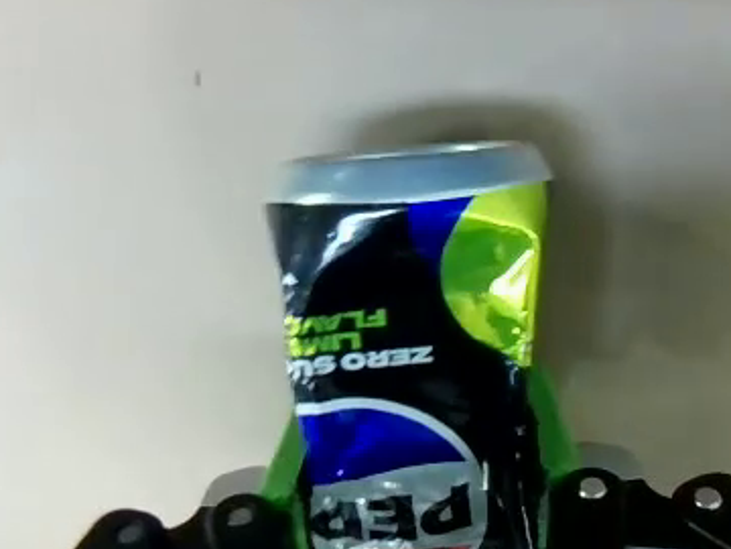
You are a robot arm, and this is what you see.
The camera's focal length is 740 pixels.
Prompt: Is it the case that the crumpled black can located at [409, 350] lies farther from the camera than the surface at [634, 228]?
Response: No.

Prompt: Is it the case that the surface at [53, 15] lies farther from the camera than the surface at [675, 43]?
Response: Yes.

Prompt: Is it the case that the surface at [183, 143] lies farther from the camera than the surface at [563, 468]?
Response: Yes.

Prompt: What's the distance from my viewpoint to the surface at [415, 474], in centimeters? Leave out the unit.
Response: 12.2

